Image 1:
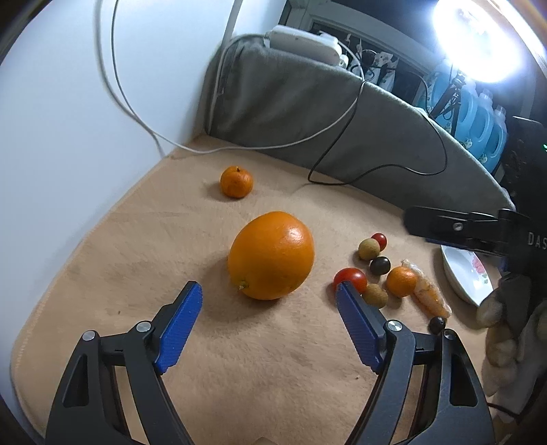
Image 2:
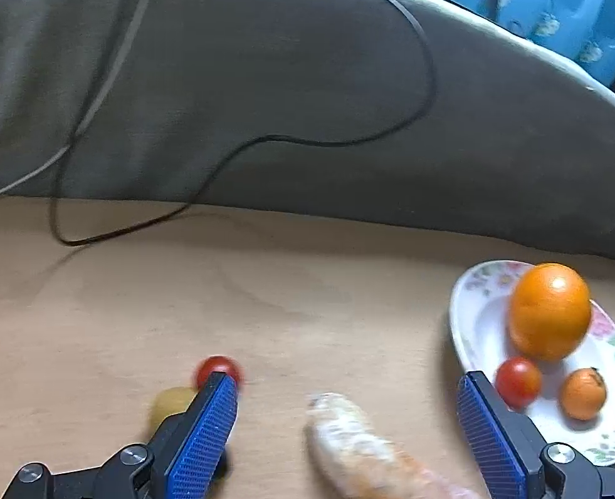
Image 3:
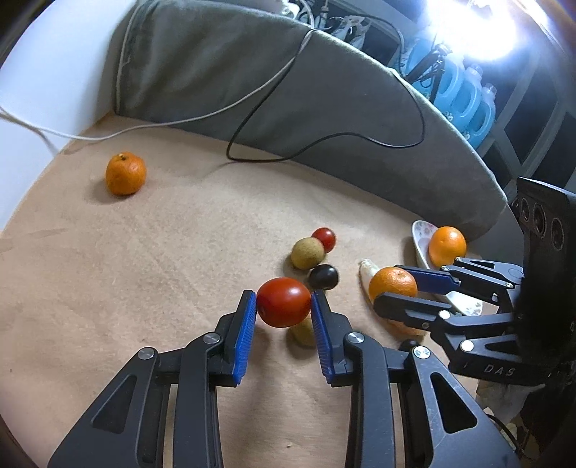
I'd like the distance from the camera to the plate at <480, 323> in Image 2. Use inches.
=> 10
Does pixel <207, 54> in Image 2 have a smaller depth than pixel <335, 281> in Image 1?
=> No.
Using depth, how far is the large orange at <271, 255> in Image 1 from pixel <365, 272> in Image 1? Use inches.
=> 5
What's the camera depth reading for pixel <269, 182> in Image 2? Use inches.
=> 11
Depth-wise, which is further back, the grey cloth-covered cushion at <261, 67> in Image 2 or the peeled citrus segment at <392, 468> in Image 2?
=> grey cloth-covered cushion
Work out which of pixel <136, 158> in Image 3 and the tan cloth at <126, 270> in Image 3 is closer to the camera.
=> tan cloth at <126, 270> in Image 3
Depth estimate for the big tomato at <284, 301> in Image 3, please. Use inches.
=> 5
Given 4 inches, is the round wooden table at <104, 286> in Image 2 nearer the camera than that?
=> No.
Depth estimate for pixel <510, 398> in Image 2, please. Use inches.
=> 8
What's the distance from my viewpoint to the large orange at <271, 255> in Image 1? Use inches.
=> 5
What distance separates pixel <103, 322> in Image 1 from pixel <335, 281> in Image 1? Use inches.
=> 8
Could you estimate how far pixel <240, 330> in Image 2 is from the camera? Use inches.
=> 9
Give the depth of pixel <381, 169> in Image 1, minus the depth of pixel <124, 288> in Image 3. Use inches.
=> 9
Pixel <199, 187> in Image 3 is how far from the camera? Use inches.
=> 8
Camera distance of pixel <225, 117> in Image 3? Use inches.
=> 10
